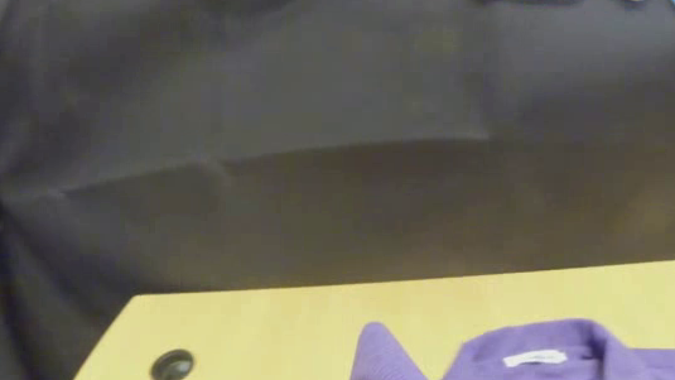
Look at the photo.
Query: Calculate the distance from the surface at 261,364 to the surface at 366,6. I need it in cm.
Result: around 41.4 centimetres
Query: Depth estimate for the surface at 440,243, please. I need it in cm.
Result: around 46.1 centimetres
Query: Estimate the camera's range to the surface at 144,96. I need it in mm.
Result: around 453 millimetres
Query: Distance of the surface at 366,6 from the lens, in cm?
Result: around 39.1 centimetres
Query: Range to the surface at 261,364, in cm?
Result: around 34.9 centimetres
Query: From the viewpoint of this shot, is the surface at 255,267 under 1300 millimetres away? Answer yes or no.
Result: yes
